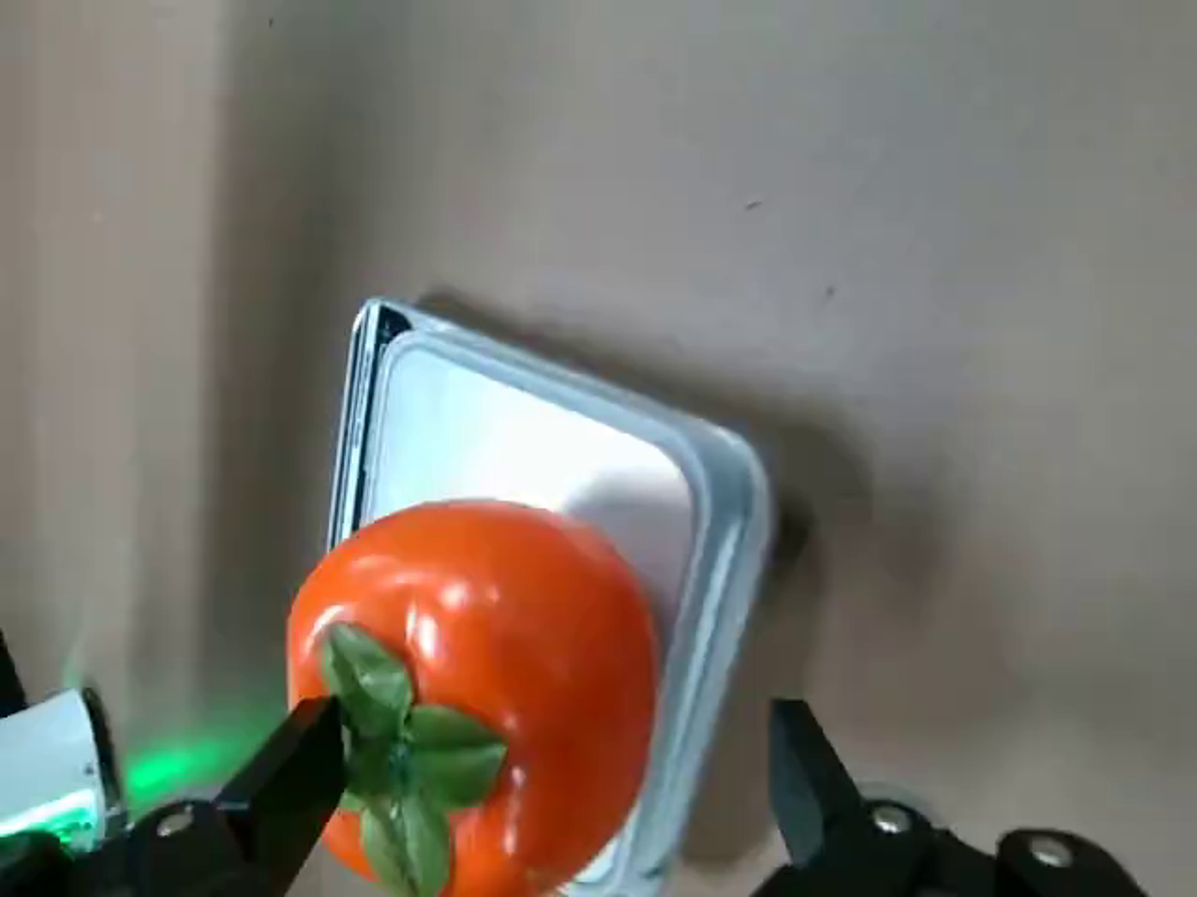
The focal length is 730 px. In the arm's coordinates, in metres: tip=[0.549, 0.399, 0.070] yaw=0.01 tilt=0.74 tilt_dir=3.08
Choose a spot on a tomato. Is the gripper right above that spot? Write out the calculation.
Tomato: pixel (498, 654)
Where the gripper would land: (561, 705)
Error right in the picture ~ 0.003 m
Error up in the picture ~ 0.017 m
Picture right, in the arm's axes = (cos(yaw), sin(yaw)) = (cos(0.01), sin(0.01)) = (1.000, 0.010)
Picture up, in the arm's axes = (-sin(yaw), cos(yaw)) = (-0.010, 1.000)
Move = error right * picture right + error up * picture up = 0.003 * (1.000, 0.010) + 0.017 * (-0.010, 1.000) = (0.003, 0.017) m
Target = tip + move = (0.549, 0.399) + (0.003, 0.017) = (0.552, 0.416) m
Length of the move = sqrt(0.003**2 + 0.017**2) = 0.017 m
Lined up (within 0.02 m)? 0.017 < 0.02, so yes
